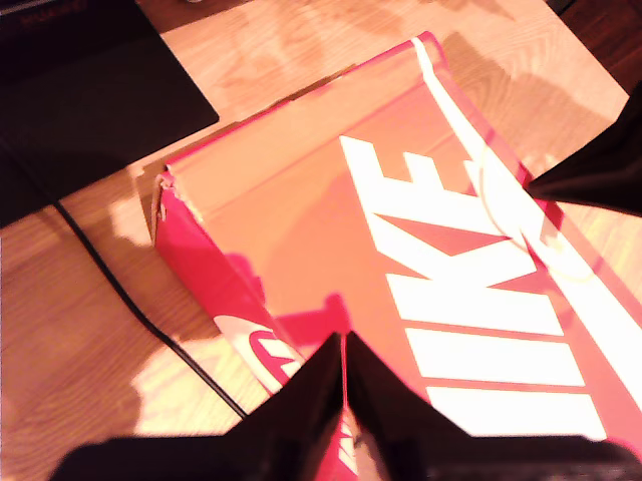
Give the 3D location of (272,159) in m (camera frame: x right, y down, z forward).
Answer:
(-0.031, -0.047, 0.236)

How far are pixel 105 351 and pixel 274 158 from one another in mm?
163

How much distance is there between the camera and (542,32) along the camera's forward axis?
20.90 inches

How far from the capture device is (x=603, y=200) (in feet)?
0.890

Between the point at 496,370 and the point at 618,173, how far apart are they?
131mm

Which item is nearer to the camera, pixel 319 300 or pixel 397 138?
pixel 319 300

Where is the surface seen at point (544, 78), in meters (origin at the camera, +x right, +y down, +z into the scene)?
(0.236, -0.191, 0.509)

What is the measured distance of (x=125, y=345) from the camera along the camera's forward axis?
0.288 m

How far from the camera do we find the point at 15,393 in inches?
10.27

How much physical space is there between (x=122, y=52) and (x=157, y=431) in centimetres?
26.9

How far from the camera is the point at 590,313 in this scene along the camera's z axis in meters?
0.284

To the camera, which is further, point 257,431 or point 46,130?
point 46,130

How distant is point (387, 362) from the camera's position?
0.748ft

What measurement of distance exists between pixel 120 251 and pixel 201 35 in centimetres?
19.2

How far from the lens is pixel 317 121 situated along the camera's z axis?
25.2 cm

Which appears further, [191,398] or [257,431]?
[191,398]

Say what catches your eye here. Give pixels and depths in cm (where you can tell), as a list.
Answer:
- black cable (120,290)
- black mat (89,90): 32.0 cm

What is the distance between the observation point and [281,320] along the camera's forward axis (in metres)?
0.215
